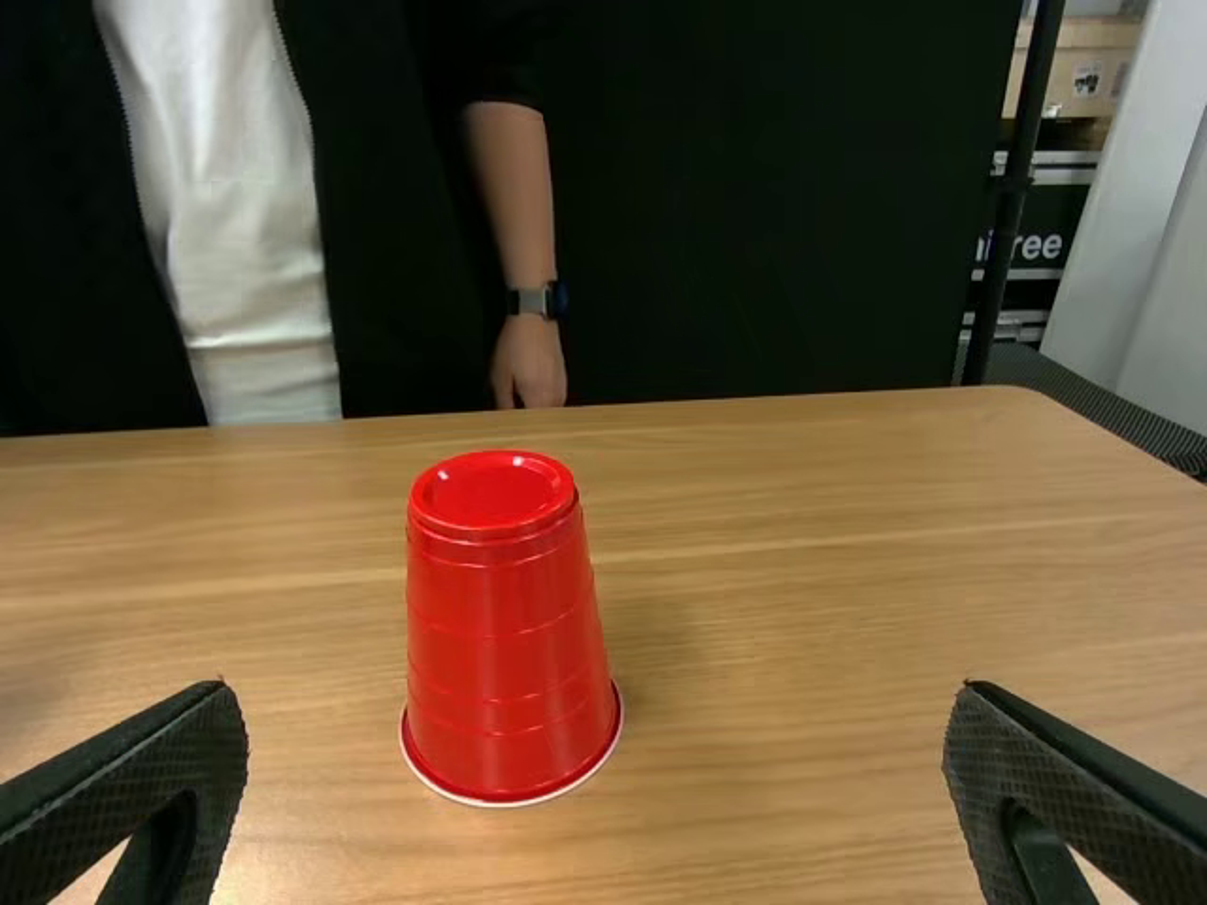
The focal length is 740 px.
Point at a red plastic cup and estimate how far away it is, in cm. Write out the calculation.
Position in the image: (513, 702)
Edges: (511, 451), (511, 806)
Size in pixels = 806 - 451 = 355 px
Physical size ≈ 13.7 cm
Distance from the camera = focal length · physical size / size in pixels = 740 · 13.7 / 355 = 28.6 cm
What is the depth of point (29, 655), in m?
0.362
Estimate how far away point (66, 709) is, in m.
0.329
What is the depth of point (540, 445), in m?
0.568
